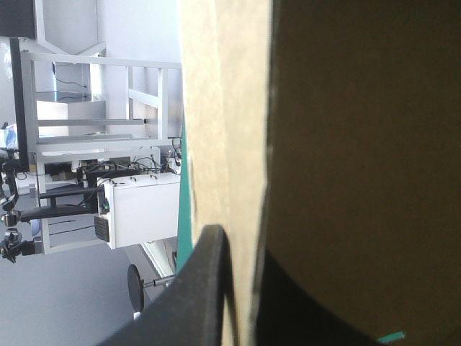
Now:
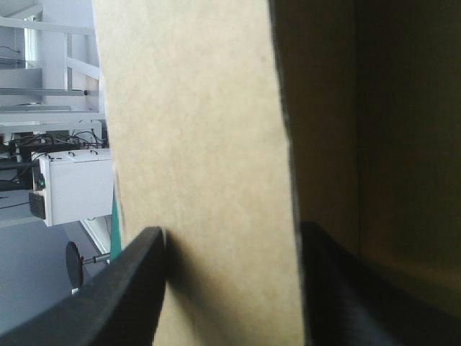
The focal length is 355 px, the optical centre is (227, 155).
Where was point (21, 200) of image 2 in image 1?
[87, 223]
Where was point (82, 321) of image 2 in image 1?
on the gripper
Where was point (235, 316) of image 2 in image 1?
out of view
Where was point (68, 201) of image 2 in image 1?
[129, 225]
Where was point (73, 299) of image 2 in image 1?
on the gripper
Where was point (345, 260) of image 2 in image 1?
on the gripper
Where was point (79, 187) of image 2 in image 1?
[140, 211]
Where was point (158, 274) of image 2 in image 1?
on the gripper
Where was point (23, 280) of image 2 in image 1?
[88, 302]
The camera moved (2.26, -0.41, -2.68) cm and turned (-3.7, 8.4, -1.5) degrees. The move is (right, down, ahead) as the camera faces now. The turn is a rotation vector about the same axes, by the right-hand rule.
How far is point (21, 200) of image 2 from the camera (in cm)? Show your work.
Same point in image 1: (87, 223)
Lens distortion: small
Without the rotation = (87, 223) rotated by (3.7, -8.4, 1.5) degrees = (23, 199)
Disparity in x = 23 − 21 = 2 px, too small to triangulate
Estimated depth ≈ 289.5 cm
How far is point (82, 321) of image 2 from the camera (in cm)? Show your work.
Same point in image 1: it moves with the camera, so can't triangulate
Estimated depth ≈ 6.7 cm
